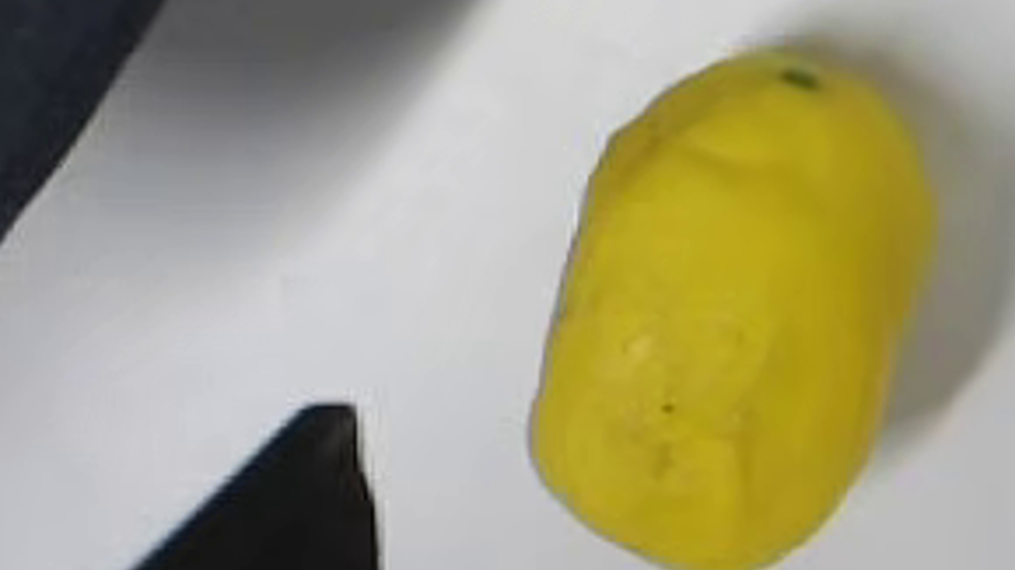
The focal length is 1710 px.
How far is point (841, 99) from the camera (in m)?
0.189
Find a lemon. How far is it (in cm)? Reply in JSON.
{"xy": [729, 305], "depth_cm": 18.2}
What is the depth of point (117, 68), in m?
0.177
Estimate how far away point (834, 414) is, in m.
0.184
